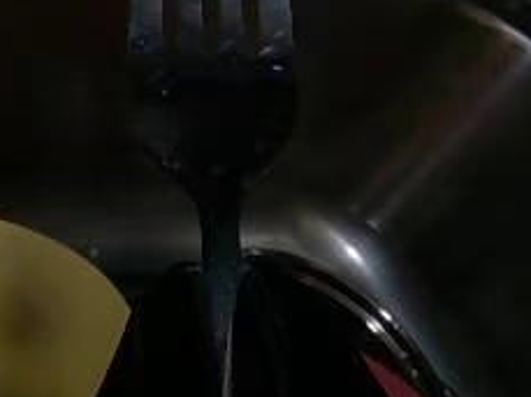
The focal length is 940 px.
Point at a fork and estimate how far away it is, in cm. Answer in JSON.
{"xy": [207, 47], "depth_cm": 12.1}
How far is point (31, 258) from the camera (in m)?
0.378
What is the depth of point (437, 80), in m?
0.484
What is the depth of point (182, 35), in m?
0.122
